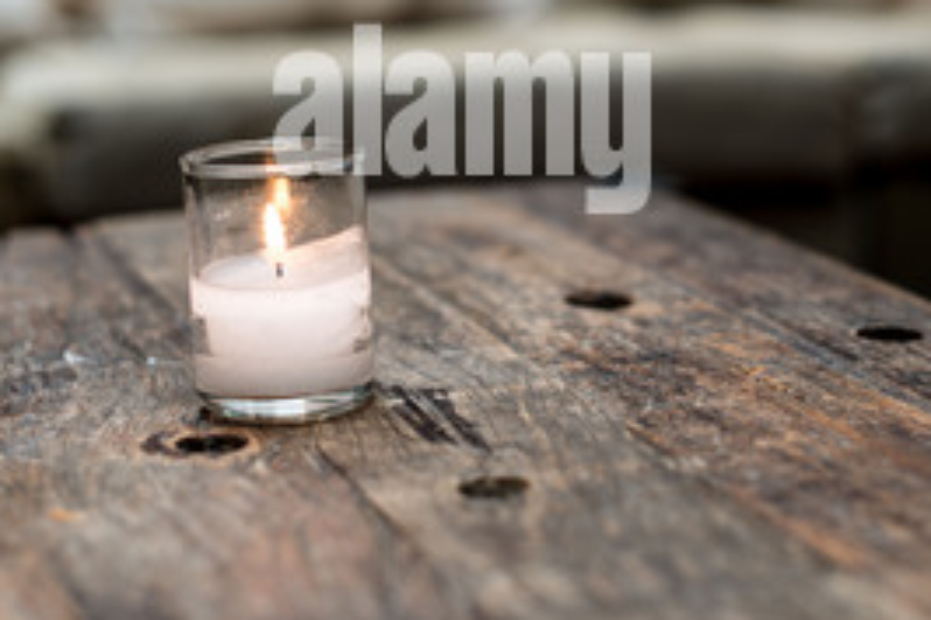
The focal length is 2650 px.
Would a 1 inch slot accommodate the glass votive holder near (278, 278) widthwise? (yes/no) no
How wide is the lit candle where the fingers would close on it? It's about 2 inches across.
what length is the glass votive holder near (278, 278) 3 inches end to end.
